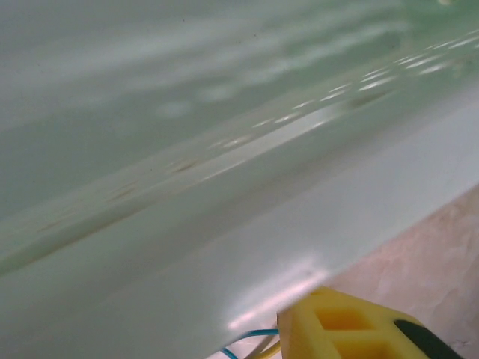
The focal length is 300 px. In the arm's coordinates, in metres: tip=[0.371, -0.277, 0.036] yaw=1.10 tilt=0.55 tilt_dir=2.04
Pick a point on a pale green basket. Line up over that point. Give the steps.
Pale green basket: pixel (225, 188)
Going straight down, the gripper lands at: (215, 266)
Gap right in the picture ≈ 0.003 m
Gap up in the picture ≈ 0.031 m
Picture right, in the arm's axes = (cos(yaw), sin(yaw)) = (cos(1.10), sin(1.10)) = (0.454, 0.891)
Picture up, in the arm's axes = (-sin(yaw), cos(yaw)) = (-0.891, 0.454)
Move = gap right × picture right + gap up × picture up = 0.003 × (0.454, 0.891) + 0.031 × (-0.891, 0.454) = (-0.026, 0.017) m
Goal = tip + move = (0.371, -0.277) + (-0.026, 0.017) = (0.345, -0.260) m
Length of the move = √((-0.026)² + 0.017²) = 0.031 m
Lined up before the move (within 0.02 m)? 0.031 ≥ 0.02, so no
